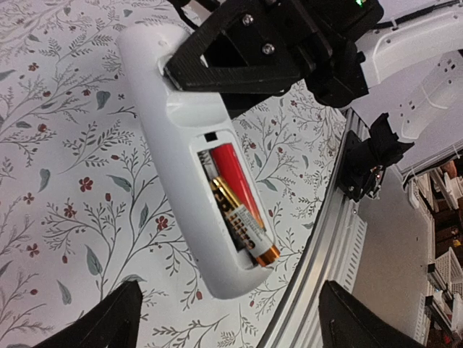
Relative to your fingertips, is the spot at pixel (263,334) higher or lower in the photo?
Lower.

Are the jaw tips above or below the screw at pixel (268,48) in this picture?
Below.

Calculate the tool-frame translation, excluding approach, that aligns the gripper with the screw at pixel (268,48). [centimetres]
Right by 2.1 centimetres and up by 9.5 centimetres.

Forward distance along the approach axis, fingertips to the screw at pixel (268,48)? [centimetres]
~8.2 centimetres.

